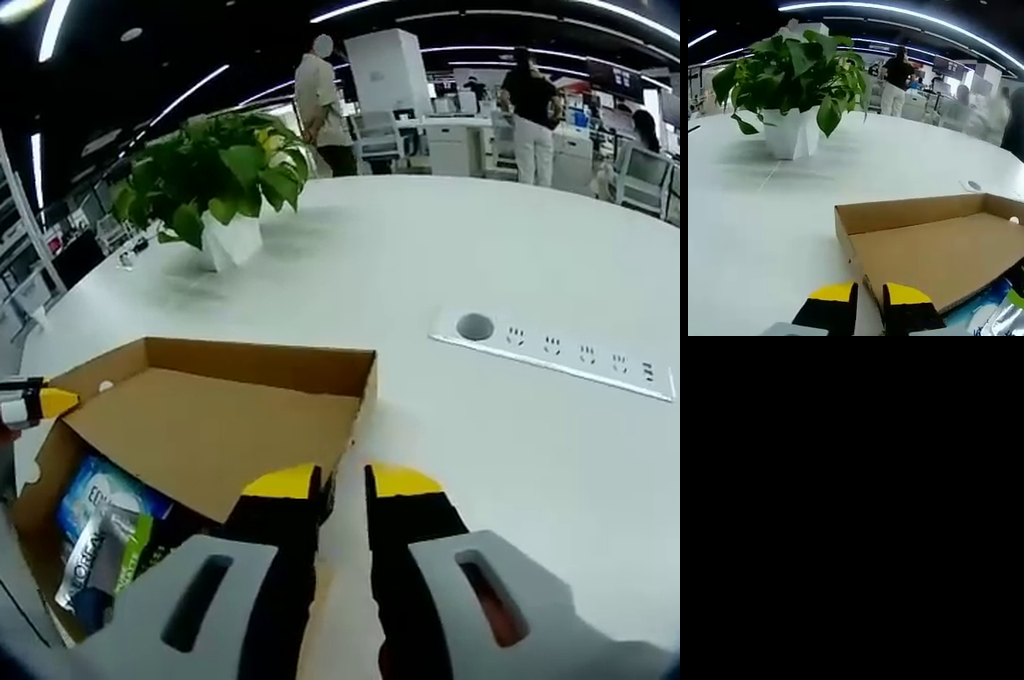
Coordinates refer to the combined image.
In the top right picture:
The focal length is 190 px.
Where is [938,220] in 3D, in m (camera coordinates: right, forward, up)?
(0.133, 0.266, -0.081)

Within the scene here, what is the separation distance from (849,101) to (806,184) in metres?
0.218

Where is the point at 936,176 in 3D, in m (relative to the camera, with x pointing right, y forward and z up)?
(0.198, 0.428, -0.017)

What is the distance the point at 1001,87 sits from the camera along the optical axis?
11.707 ft

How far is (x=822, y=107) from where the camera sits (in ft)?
0.957

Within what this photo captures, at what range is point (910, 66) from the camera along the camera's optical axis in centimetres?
218.5

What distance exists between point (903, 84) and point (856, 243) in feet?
8.340

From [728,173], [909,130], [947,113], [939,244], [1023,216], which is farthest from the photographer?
[947,113]

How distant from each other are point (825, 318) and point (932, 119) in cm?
296.5

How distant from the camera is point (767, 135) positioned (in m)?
0.388

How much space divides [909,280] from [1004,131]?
3.124 meters

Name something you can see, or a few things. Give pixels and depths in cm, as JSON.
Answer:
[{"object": "potted plant", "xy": [793, 82], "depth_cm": 28.7}]

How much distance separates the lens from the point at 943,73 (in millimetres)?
2548

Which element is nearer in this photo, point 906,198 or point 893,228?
point 893,228

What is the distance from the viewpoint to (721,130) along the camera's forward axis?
596 millimetres

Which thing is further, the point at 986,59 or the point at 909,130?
the point at 986,59

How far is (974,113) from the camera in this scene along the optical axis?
2283 millimetres

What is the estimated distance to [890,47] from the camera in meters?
4.439
